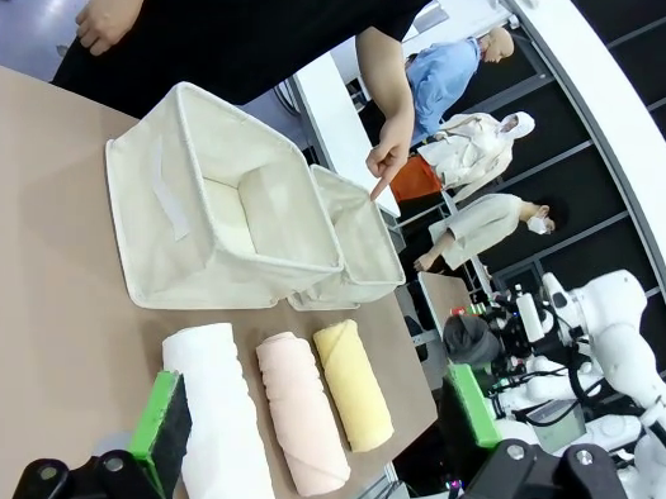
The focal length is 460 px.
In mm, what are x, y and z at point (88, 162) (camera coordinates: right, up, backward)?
(-280, 101, -471)

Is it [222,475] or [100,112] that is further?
[100,112]

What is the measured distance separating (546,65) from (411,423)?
12.423 ft

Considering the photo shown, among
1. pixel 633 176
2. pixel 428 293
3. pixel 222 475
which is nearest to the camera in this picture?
pixel 222 475

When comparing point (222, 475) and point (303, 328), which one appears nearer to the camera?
point (222, 475)

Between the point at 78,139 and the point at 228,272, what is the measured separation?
24.2 centimetres

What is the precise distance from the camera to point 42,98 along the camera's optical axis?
1.431 feet

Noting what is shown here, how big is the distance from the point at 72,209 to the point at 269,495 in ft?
1.163

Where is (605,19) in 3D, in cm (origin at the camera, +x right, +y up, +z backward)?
(248.3, 206.1, -327.4)

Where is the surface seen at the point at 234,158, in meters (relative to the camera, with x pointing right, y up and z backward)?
(-0.142, 0.132, -0.647)

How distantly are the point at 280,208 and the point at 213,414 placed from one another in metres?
0.366

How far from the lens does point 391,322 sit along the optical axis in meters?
1.131

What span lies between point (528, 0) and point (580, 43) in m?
0.628

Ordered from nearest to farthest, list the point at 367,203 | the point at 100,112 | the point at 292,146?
the point at 100,112
the point at 292,146
the point at 367,203

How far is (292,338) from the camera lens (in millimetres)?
582

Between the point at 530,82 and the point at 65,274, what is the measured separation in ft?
13.742

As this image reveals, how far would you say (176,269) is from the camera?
0.439 metres

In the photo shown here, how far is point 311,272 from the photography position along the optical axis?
0.576 metres

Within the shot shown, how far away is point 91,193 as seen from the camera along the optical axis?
1.513 feet

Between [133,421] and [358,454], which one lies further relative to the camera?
[358,454]

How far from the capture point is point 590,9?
3340 mm

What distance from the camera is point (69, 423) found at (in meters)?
0.325

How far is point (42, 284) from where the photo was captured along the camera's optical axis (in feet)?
1.181
